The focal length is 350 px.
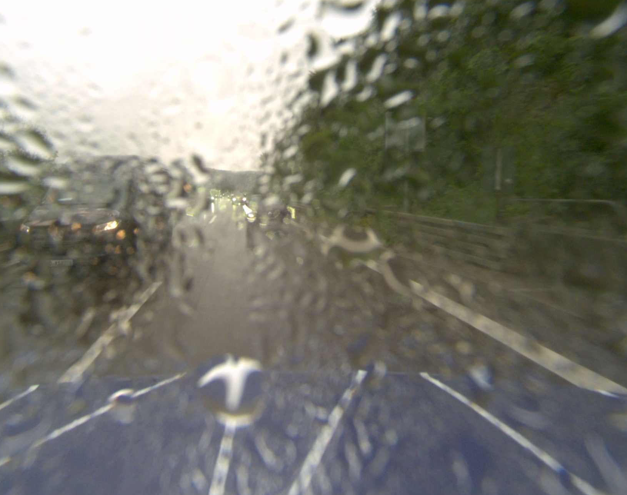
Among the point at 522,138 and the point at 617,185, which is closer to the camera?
the point at 617,185

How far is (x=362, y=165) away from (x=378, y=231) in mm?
9807

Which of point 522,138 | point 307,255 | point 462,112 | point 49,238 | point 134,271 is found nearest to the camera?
point 49,238

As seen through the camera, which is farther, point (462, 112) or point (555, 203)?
point (462, 112)

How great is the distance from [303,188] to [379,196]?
17.7 m

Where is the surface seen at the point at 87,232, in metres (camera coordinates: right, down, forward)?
(-4.04, -0.23, 5.61)

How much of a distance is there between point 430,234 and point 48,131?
34.2 metres

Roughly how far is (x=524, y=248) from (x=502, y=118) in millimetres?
10390

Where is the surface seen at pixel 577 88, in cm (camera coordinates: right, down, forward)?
(783, -493, 1188)

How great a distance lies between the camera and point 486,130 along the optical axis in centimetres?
1479

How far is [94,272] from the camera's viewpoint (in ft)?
18.8

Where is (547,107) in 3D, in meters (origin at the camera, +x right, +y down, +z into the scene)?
(7.17, -4.53, 12.23)

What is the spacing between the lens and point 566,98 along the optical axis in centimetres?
1198

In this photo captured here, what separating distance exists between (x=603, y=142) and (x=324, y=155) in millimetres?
22368

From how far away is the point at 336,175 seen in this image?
83.1 ft

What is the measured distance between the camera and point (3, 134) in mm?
22859

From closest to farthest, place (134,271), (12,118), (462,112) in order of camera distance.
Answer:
(134,271) → (462,112) → (12,118)

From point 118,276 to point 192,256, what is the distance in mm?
2643

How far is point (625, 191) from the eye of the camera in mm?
9719

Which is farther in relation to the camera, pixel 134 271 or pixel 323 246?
pixel 323 246

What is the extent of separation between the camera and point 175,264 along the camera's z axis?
8.02 metres

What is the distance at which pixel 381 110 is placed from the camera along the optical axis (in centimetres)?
2429

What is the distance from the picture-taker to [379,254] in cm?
879
